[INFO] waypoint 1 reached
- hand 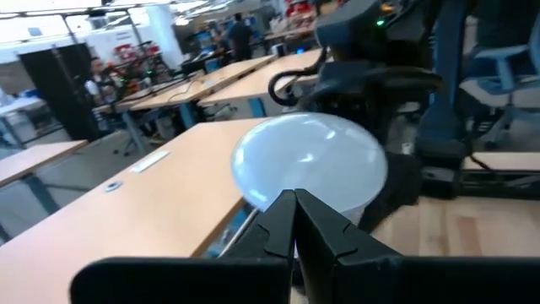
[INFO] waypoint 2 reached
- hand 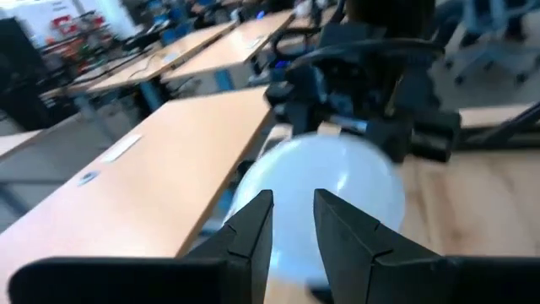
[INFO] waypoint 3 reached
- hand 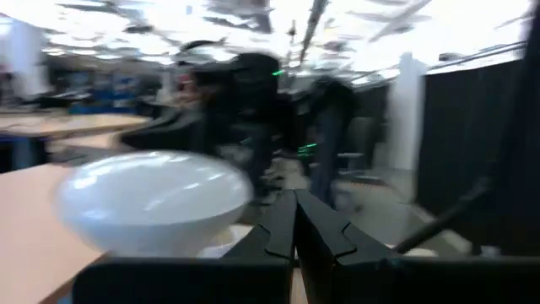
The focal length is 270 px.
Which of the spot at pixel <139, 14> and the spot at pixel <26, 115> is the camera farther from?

The spot at pixel <139, 14>.

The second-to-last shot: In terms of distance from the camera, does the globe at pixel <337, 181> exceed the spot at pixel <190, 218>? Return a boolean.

False

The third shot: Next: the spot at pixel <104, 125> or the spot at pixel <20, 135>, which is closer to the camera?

The spot at pixel <20, 135>.

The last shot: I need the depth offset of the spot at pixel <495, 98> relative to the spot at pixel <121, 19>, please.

-212.7 centimeters.

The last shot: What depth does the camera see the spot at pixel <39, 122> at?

215.5 centimeters.

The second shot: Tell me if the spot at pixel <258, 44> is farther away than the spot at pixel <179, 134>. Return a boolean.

True

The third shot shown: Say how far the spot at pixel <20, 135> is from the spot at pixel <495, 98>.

348.3 centimeters.

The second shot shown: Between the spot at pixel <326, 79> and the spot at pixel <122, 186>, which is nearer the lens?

The spot at pixel <326, 79>.

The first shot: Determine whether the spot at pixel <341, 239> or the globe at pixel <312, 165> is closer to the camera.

The spot at pixel <341, 239>.

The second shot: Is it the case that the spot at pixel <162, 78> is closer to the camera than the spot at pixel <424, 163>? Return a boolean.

False

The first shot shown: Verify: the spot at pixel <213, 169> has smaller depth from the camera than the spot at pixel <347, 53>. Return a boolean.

False

